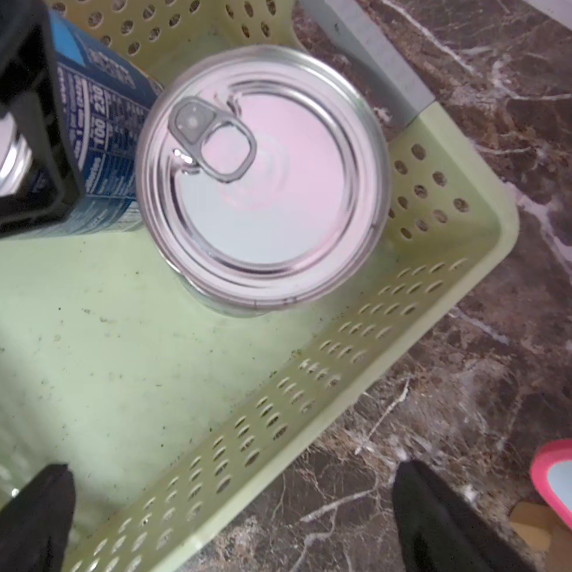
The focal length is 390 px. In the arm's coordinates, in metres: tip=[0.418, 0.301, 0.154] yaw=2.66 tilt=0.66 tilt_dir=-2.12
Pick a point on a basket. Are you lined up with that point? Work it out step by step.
Basket: pixel (68, 349)
Going straight down, the gripper lands at: (219, 405)
Offset right in the picture ≈ -0.089 m
Offset up in the picture ≈ 0.029 m
Picture right, in the arm's axes = (cos(yaw), sin(yaw)) = (cos(2.66), sin(2.66)) = (-0.886, 0.463)
Picture up, in the arm's axes = (-sin(yaw), cos(yaw)) = (-0.463, -0.886)
Move = offset right × picture right + offset up × picture up = -0.089 × (-0.886, 0.463) + 0.029 × (-0.463, -0.886) = (0.065, -0.067) m
Target = tip + move = (0.418, 0.301) + (0.065, -0.067) = (0.483, 0.234) m
Length of the move = √(0.065² + (-0.067)²) = 0.093 m
Lined up (within 0.02 m)? 0.093 ≥ 0.02, so no
